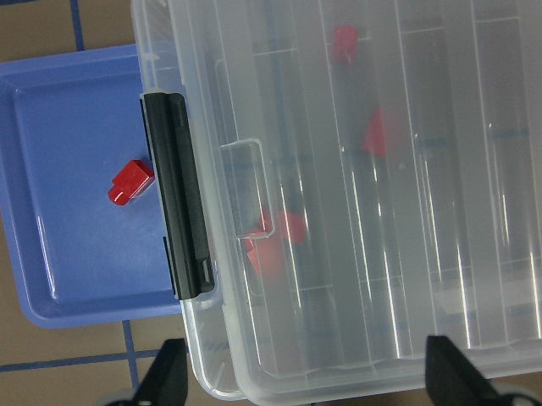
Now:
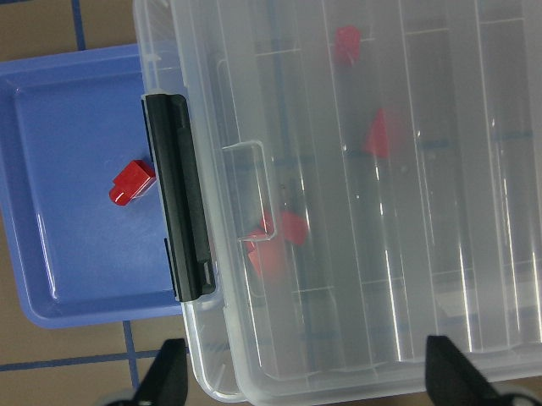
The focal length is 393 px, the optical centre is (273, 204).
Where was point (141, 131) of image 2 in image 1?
[140, 131]
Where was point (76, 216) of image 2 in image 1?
[75, 217]
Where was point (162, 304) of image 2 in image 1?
[161, 303]
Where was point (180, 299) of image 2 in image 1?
[179, 298]
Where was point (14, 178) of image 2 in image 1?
[14, 178]
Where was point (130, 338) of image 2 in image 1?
[130, 338]
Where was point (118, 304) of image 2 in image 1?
[118, 303]
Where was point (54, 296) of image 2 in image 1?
[54, 296]
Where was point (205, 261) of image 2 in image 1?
[204, 259]
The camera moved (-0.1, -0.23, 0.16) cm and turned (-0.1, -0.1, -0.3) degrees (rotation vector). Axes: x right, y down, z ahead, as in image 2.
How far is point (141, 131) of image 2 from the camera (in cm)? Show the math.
Match in image 1: (140, 131)
Lens distortion: small
With the camera's turn undone = (140, 131) rotated by (0.1, 0.1, 0.3) degrees = (141, 130)
Parallax in y = 130 - 131 = -1 px, too small to triangulate
Depth ≈ 49.5 cm
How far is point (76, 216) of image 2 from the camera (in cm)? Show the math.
Match in image 1: (75, 217)
Lens distortion: small
With the camera's turn undone = (75, 217) rotated by (0.1, 0.1, 0.3) degrees = (76, 215)
Parallax in y = 215 - 216 = -1 px, too small to triangulate
Depth ≈ 50.8 cm
